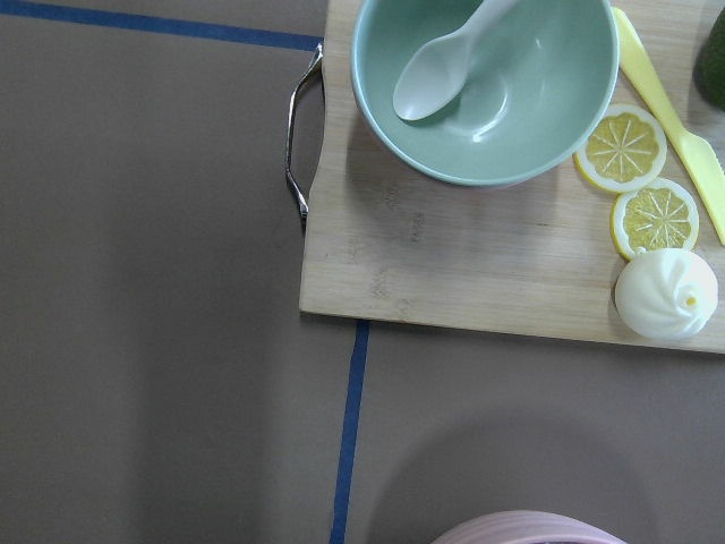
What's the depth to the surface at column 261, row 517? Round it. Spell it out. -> thirty-five centimetres
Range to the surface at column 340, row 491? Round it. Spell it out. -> thirty-five centimetres
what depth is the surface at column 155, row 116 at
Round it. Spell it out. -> thirty-five centimetres
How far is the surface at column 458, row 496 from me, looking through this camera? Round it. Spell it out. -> thirty-five centimetres
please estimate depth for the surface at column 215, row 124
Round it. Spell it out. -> thirty-five centimetres
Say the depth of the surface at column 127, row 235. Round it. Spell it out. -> thirty-five centimetres
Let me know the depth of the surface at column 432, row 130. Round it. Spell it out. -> thirty-two centimetres
